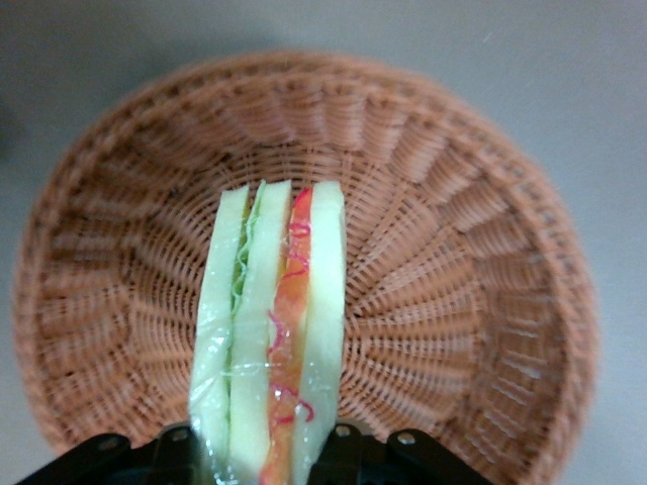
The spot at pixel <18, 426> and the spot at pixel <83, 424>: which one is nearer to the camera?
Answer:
The spot at pixel <83, 424>.
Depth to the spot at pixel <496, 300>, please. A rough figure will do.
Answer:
214 mm.
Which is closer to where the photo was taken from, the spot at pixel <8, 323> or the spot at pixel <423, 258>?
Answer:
The spot at pixel <423, 258>.
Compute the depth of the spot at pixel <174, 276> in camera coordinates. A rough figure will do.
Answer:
235 mm.
